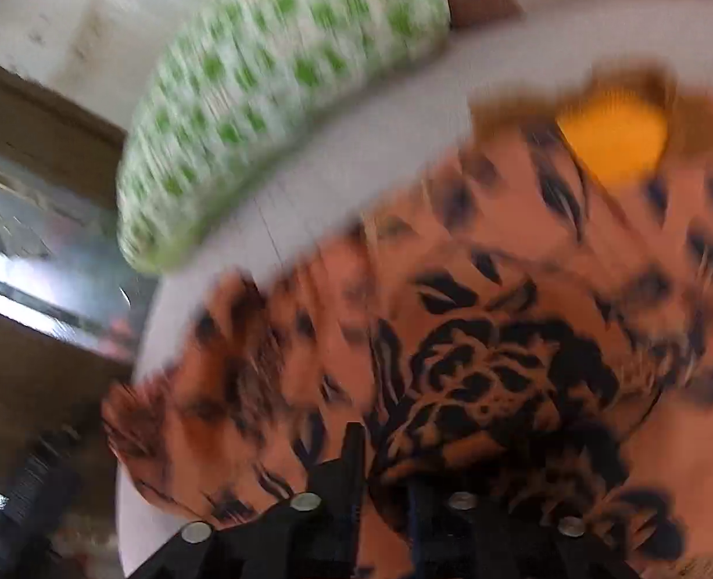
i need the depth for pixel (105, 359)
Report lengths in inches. 28.7 in
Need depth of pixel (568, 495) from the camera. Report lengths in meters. 0.082 m
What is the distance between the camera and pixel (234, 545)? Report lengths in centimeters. 6.4 cm
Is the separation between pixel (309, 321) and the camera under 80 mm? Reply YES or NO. NO
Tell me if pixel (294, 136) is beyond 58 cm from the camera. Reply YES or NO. NO
